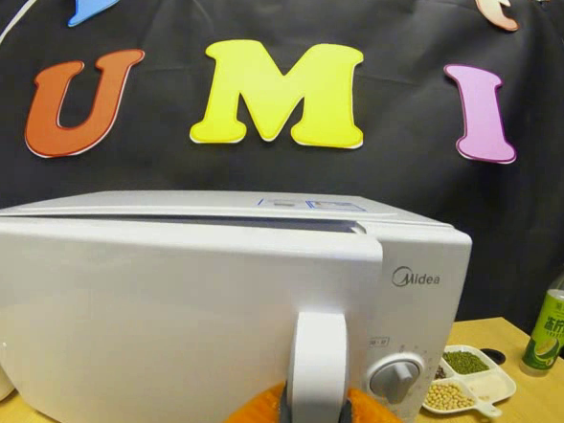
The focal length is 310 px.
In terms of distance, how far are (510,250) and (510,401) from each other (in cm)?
44.2

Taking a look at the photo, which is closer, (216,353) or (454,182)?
(216,353)

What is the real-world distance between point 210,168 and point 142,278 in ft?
1.574

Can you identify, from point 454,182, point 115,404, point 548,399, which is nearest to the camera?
point 115,404

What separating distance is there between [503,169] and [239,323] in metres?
0.695

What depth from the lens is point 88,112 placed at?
1.787 feet

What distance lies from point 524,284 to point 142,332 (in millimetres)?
772

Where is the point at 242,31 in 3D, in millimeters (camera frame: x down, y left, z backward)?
(-476, 103, -588)

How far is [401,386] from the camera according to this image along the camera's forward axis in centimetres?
15.5

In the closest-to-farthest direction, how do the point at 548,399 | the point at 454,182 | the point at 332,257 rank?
the point at 332,257, the point at 548,399, the point at 454,182

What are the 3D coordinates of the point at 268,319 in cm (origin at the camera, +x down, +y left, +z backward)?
(5.6, 0.7, -13.4)

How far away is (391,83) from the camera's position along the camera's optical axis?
0.595 meters

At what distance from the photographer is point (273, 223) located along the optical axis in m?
0.201

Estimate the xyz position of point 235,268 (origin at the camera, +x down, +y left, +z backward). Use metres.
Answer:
(0.028, 0.021, -0.133)

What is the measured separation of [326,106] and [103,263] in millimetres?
568

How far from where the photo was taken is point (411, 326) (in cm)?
16.0

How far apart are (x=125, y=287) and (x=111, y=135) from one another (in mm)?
555

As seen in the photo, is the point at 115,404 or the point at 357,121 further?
the point at 357,121

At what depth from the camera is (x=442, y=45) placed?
0.585 meters

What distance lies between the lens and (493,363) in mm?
301

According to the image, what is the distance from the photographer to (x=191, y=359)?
14.0 centimetres

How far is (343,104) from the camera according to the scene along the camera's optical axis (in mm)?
601

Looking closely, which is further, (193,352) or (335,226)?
(335,226)
